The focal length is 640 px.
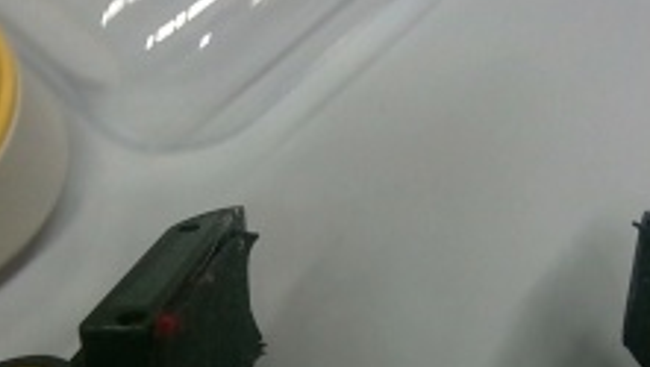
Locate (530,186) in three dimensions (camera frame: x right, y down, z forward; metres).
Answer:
(0.048, 0.001, 0.145)

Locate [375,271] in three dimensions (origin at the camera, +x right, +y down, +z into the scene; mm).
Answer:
(11, 20, 140)

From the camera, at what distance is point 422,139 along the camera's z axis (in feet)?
0.50

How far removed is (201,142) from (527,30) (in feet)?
0.29

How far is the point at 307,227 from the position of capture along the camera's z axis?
14.6 centimetres

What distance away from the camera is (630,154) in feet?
0.48

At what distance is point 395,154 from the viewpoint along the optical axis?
152 millimetres

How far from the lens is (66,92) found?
0.558 ft

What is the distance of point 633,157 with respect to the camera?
0.478 feet

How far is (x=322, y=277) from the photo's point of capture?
0.14 m

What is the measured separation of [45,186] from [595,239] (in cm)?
12.4

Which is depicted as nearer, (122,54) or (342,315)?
(342,315)

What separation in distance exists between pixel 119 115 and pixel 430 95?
7.7cm

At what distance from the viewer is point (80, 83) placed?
0.17 m

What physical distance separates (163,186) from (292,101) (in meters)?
0.04

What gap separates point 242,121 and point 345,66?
0.03 meters

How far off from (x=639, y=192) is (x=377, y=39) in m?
0.07

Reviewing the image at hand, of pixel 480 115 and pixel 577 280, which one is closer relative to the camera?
pixel 577 280

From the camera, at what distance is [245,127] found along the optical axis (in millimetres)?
160

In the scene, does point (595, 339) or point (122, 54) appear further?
point (122, 54)

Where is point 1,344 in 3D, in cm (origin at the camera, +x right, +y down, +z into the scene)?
(-7.0, 3.5, 14.3)
